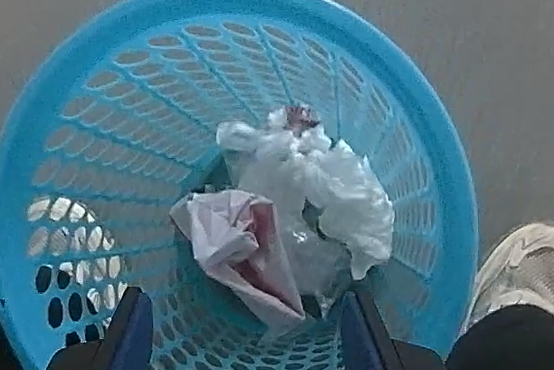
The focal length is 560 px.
### Which side of the trash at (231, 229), right or left from the camera's view, is farther from the white shoe for a hand to reach in? Answer in JSON.
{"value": "left"}

### Would a coin placed midway between the white shoe and the trash be on the right of the trash in the photo? Answer in JSON.
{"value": "yes"}

